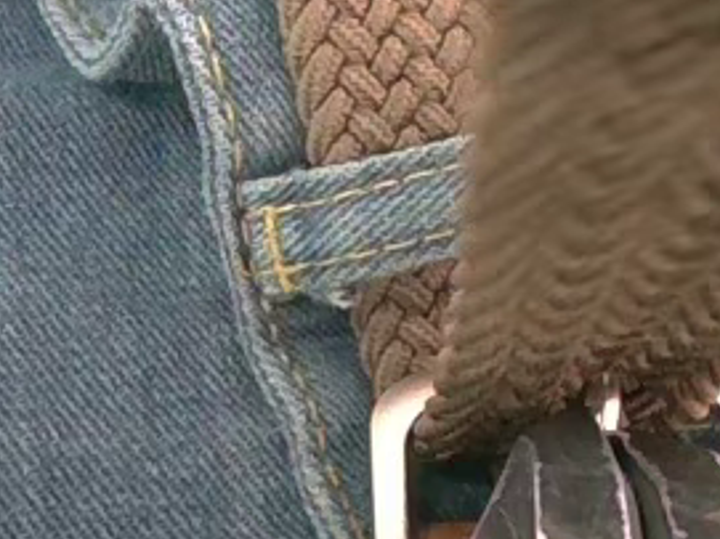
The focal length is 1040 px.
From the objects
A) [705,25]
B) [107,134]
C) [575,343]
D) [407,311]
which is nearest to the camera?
[705,25]

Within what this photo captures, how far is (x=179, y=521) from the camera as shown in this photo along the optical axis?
0.350 feet

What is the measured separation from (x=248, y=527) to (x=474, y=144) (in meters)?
0.056

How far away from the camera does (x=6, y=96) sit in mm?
138

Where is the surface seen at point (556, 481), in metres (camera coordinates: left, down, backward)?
(-0.014, 0.015, -0.074)

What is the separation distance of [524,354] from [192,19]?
0.190 ft

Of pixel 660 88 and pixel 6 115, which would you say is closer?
pixel 660 88

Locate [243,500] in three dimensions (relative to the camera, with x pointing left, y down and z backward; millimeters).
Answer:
(11, 23, -107)

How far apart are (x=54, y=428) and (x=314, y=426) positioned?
28 millimetres

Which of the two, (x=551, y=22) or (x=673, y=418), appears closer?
(x=551, y=22)

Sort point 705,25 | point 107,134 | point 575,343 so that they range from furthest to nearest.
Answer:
point 107,134
point 575,343
point 705,25

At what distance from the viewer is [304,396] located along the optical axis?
108mm

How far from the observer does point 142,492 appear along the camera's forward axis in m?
0.109

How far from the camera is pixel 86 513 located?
0.355 ft

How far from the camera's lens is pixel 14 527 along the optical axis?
0.357 feet

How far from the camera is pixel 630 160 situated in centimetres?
6.4

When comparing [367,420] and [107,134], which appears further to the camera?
[107,134]

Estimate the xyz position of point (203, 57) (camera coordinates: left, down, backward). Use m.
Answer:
(0.016, -0.022, -0.114)

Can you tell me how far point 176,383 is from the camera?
0.115 metres

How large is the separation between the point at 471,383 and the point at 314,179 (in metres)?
0.030

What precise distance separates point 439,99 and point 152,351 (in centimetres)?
4.1

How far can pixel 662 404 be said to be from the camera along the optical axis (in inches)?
3.61
